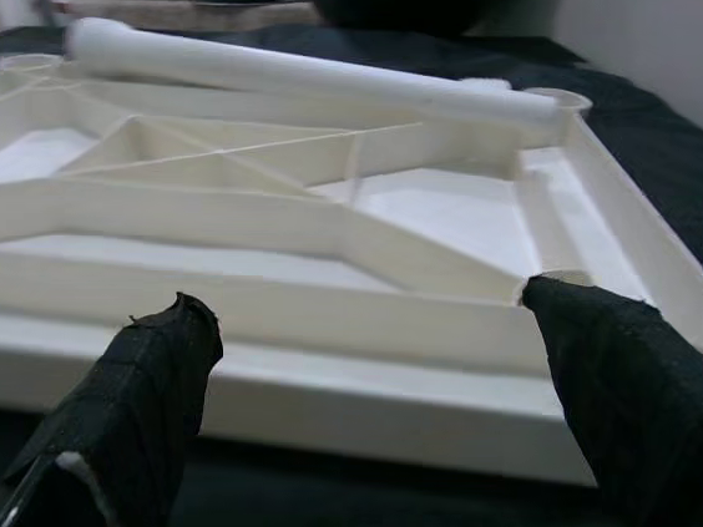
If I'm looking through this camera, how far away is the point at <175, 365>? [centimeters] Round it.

Somewhere near 8 cm.

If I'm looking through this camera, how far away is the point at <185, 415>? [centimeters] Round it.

Somewhere near 8 cm.

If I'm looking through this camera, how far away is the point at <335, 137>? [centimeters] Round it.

Somewhere near 27 cm.

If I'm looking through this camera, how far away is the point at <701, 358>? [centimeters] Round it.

Somewhere near 7 cm.

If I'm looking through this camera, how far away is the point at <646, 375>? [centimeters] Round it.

Somewhere near 7 cm.

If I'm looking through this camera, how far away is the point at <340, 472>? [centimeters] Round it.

Somewhere near 15 cm.

